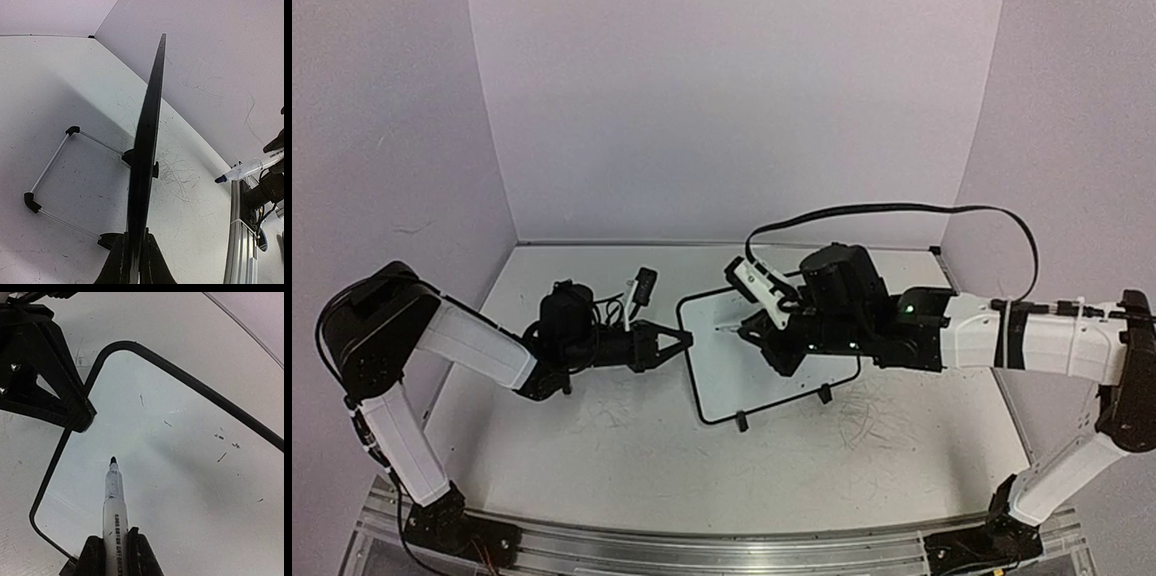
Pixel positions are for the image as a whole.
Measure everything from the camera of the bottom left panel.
- estimated depth of the blue marker at (113, 508) (millimetres): 103
- offset from gripper axis to the blue marker at (113, 508) (millimetres): 3 left and 7 up
